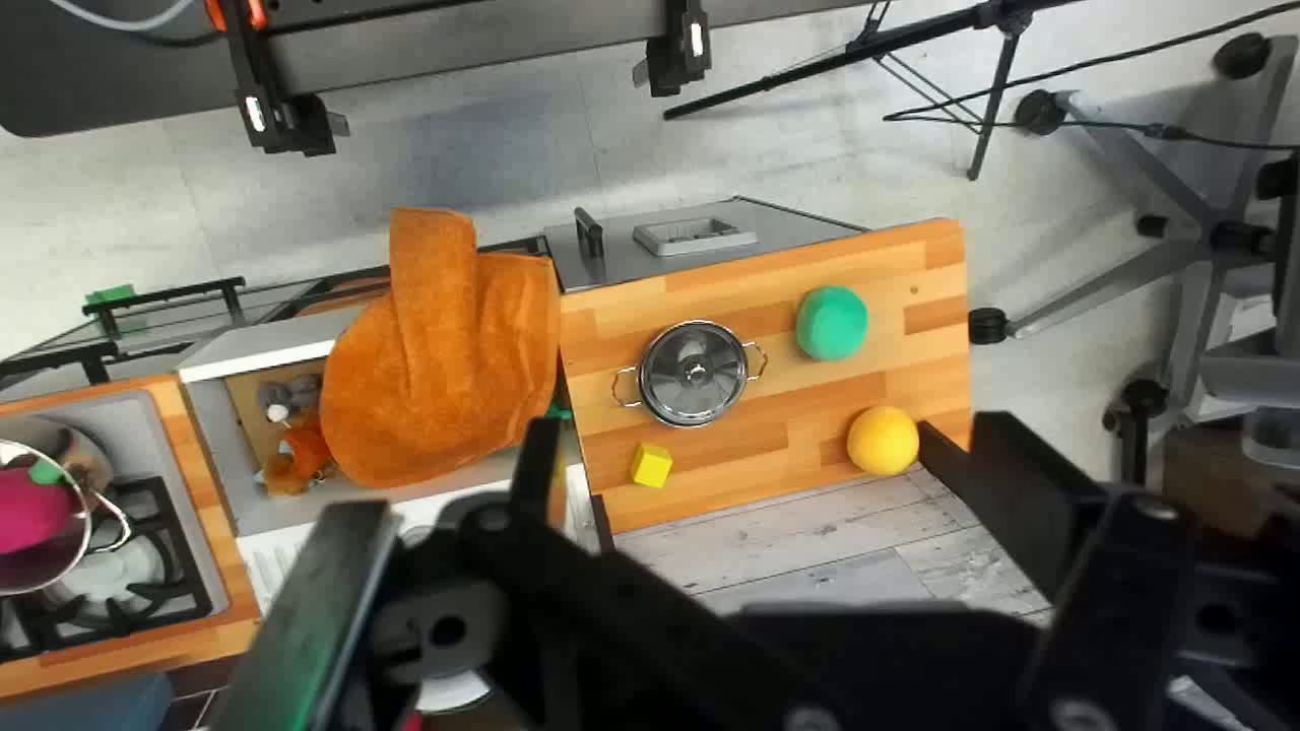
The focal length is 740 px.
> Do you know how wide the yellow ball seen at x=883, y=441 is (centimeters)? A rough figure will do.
7 cm.
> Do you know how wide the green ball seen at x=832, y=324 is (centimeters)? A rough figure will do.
7 cm.
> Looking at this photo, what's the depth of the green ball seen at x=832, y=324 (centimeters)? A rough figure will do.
68 cm.
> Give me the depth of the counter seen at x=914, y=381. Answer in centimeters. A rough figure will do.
74 cm.
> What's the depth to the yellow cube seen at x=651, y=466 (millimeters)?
704 mm.
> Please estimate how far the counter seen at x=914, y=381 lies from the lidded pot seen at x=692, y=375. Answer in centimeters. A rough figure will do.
23 cm.
